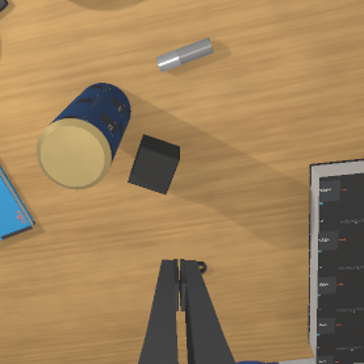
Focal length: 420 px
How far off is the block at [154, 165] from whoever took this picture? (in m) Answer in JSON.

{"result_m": 0.39}

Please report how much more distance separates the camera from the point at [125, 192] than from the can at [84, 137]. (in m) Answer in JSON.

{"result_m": 0.17}

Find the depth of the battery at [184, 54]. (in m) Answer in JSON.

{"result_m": 0.38}

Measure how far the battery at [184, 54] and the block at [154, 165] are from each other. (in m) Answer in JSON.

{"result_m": 0.10}

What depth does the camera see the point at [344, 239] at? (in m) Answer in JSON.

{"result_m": 0.43}

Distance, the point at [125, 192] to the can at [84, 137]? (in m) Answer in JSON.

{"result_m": 0.17}

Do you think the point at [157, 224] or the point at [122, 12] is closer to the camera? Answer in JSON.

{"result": "point at [122, 12]"}

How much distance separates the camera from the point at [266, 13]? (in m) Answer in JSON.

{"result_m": 0.38}

